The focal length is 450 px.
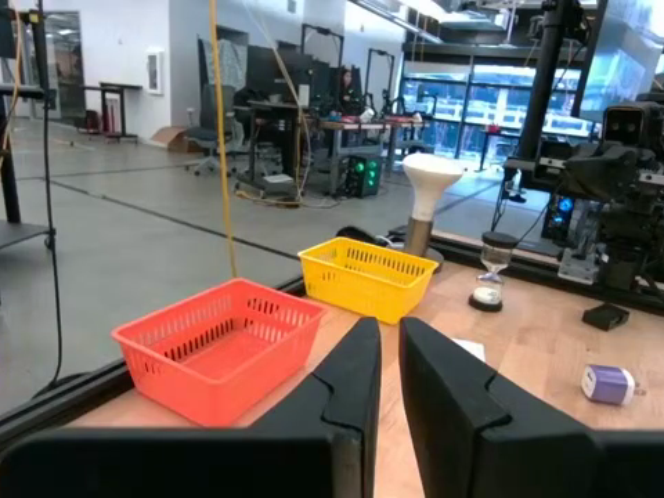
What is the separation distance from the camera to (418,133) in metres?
5.04

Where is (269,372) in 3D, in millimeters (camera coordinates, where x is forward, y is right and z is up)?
(363, -51, -100)

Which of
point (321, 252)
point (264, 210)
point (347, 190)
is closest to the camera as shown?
point (321, 252)

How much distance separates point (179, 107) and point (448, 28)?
3.42 meters

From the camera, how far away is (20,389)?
1.55 metres

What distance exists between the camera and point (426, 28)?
4.75 m

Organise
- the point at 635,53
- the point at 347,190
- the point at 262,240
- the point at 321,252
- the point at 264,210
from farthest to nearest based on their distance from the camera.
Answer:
the point at 347,190 → the point at 264,210 → the point at 262,240 → the point at 635,53 → the point at 321,252

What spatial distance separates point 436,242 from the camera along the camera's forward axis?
2.656 feet

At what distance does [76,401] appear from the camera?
33.2 cm

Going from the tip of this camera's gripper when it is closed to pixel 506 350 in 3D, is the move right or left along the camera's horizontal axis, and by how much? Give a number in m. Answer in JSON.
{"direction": "right", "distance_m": 0.182}

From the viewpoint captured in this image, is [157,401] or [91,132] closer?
[157,401]

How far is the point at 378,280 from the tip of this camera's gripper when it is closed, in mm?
398

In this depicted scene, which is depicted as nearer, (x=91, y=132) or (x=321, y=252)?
(x=321, y=252)

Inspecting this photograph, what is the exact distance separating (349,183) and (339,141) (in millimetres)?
516

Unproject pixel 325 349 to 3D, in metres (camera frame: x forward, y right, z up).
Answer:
(0.459, -0.006, -0.103)

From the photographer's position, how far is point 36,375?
1.63 m

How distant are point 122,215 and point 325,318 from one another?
335.9 cm

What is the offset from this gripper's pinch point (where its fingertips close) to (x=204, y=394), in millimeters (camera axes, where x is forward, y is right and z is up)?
(201, -101, -81)

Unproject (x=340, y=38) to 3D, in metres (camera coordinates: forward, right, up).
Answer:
(4.696, 0.098, 2.209)

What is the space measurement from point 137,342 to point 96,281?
7.500ft

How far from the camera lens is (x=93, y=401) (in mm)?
343

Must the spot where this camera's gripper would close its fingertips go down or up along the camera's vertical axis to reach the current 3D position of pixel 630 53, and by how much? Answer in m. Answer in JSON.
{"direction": "up", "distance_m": 0.551}

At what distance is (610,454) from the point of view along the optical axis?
3.4cm

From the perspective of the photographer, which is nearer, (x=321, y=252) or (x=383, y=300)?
(x=383, y=300)

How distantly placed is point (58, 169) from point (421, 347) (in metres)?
5.38

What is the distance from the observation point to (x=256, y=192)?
4.45 m

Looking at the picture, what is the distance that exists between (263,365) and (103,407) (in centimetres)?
12.6
